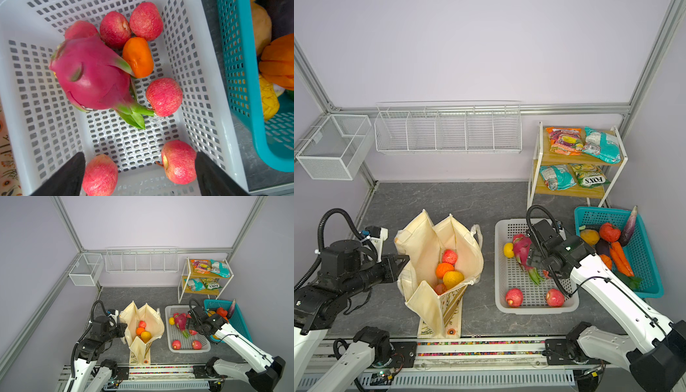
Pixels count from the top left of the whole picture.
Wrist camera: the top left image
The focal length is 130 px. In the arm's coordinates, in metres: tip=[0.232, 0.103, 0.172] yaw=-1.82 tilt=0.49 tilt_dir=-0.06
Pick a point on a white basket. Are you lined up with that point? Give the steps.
White basket: pixel (0, 87)
Spot straight below the gripper: (145, 116)
Offset right in the picture: about -0.181 m
Offset up in the picture: about 0.050 m
Picture right, in the arm's axes = (cos(yaw), sin(yaw)) = (cos(-1.82), sin(-1.82)) = (-0.247, -0.969)
Picture up, in the arm's axes = (-sin(yaw), cos(yaw)) = (0.969, -0.247)
Move = offset right * picture right + offset up * picture up = -0.181 * (-0.247, -0.969) + 0.050 * (0.969, -0.247) = (0.093, 0.163) m
Goal = tip + move = (0.232, 0.103) + (0.093, 0.163) = (0.325, 0.266) m
Distance to move = sqrt(0.093^2 + 0.163^2) = 0.188 m
Lined up (within 0.02 m)? 0.188 >= 0.02, so no
